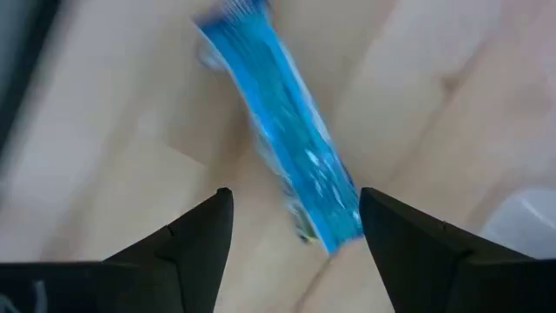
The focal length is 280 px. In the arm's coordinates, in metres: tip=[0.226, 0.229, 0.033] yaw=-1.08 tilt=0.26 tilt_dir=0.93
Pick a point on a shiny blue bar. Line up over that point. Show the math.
Shiny blue bar: at (281, 138)
Where the gripper would land: (304, 195)
Offset right in the image ≈ -0.010 m
Offset up in the image ≈ 0.024 m
Image right, in the arm's axes = (cos(yaw), sin(yaw)) = (cos(-1.08), sin(-1.08)) = (0.471, -0.882)
Image up, in the arm's axes = (-sin(yaw), cos(yaw)) = (0.882, 0.471)
Move = offset right × image right + offset up × image up = -0.010 × (0.471, -0.882) + 0.024 × (0.882, 0.471) = (0.016, 0.020) m
New position = tip + move = (0.226, 0.229) + (0.016, 0.020) = (0.242, 0.249) m
Distance to move = √(0.016² + 0.020²) = 0.026 m
Already lined up (within 0.02 m)? 0.026 ≥ 0.02, so no
